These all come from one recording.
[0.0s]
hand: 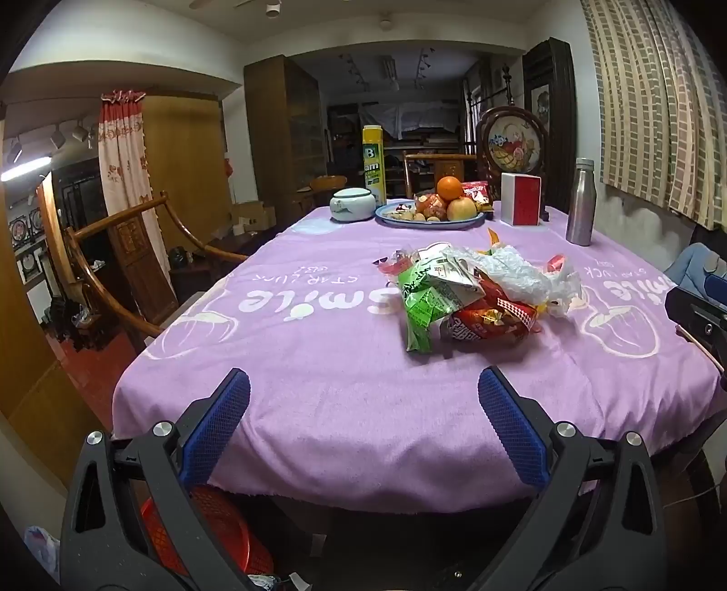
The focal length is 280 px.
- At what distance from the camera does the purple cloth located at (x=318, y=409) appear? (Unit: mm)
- 218 millimeters
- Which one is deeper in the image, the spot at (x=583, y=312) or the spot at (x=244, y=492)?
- the spot at (x=583, y=312)
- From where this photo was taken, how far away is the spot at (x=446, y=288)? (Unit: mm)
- 272 millimeters
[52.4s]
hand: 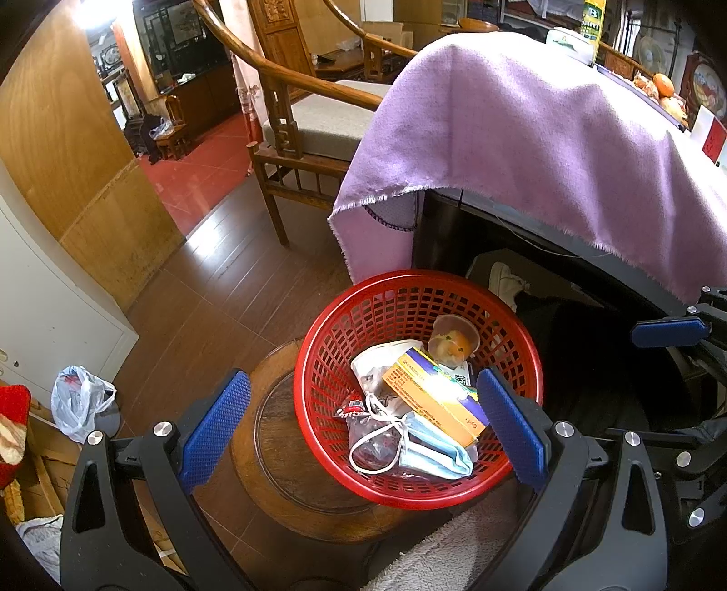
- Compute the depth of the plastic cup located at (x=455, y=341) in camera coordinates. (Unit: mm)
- 268 millimeters
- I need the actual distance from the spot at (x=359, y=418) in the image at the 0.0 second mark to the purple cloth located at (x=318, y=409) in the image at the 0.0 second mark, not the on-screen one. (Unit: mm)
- 36 millimeters
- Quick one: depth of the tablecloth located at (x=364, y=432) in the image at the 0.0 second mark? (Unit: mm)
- 195 millimeters
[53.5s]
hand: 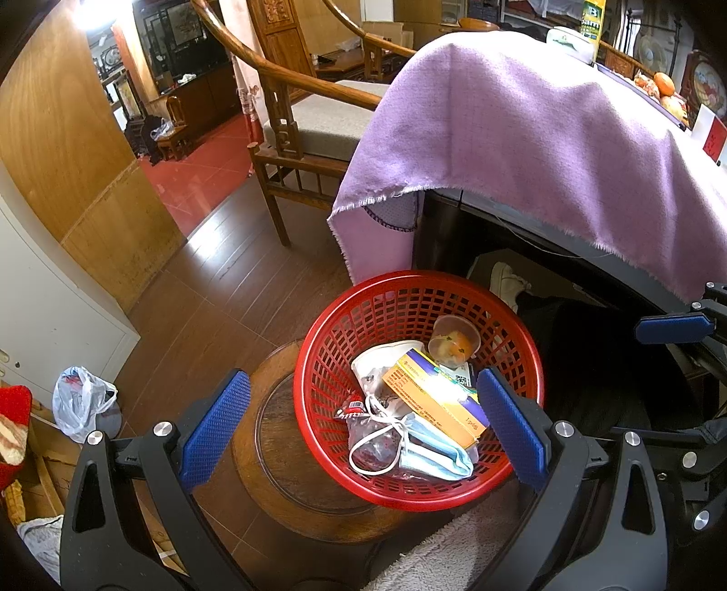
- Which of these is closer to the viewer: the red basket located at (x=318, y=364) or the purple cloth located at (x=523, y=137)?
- the purple cloth
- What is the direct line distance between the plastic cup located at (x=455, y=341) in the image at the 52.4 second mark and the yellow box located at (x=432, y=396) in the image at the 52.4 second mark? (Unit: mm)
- 74 millimeters
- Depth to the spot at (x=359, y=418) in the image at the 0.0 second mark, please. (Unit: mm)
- 208 millimeters
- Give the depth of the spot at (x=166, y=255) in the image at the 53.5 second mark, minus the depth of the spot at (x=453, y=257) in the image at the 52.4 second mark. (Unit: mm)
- 878 millimeters
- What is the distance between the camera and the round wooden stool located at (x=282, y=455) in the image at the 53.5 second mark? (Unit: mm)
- 327 millimeters
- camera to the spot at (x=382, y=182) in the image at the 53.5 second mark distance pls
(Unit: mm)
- 159 millimeters
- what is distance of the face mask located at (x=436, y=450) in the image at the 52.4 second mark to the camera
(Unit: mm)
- 192 millimeters
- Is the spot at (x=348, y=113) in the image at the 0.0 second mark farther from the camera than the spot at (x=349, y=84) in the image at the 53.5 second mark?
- yes
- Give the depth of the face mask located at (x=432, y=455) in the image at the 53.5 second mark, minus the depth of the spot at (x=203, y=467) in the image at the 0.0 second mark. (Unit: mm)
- 121 millimeters
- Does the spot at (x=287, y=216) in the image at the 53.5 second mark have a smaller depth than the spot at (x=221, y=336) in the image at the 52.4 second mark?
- no
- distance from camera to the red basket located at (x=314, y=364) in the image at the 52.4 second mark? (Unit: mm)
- 226 millimeters
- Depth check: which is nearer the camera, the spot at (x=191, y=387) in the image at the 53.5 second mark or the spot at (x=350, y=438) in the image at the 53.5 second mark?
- the spot at (x=350, y=438) in the image at the 53.5 second mark
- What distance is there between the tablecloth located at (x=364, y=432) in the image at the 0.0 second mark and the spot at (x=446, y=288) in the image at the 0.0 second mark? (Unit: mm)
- 158 millimeters
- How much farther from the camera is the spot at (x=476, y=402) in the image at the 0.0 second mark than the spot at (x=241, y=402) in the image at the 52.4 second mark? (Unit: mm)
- 114 millimeters
